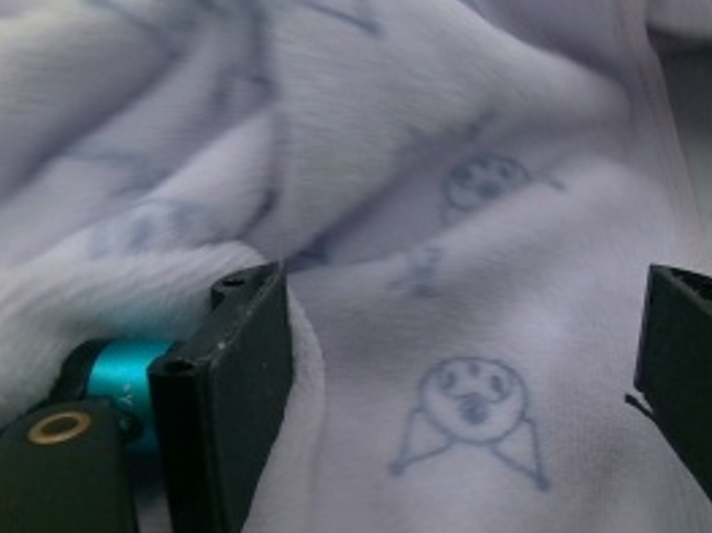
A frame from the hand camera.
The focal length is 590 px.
How far is the spot at x=607, y=396 from me, looking through this camera in centimeters? Round it. Tell me briefly. -> The spot at x=607, y=396 is at a depth of 11 cm.
What's the camera depth reading for the spot at x=602, y=123 in centimeters? Round it. Answer in a sentence. -> From the viewpoint of this photo, the spot at x=602, y=123 is 16 cm away.
the depth at the spot at x=171, y=185 in centimeters? Round it. Answer in a sentence. -> The distance from the camera to the spot at x=171, y=185 is 11 cm.
For this image, is the spot at x=426, y=453 less than 20 cm away from the camera? -> yes
Estimate depth: the spot at x=109, y=366. I need it in centimeters. Round it. Tell me briefly. -> The spot at x=109, y=366 is at a depth of 8 cm.
What is the distance between the camera and the spot at x=426, y=431 in centimeters? Round it. Answer in a sentence. -> From the viewpoint of this photo, the spot at x=426, y=431 is 10 cm away.
How far is the spot at x=426, y=453 from the spot at x=109, y=366 in centimeters? Round it. Answer in a sentence. -> The vector from the spot at x=426, y=453 to the spot at x=109, y=366 has a length of 5 cm.
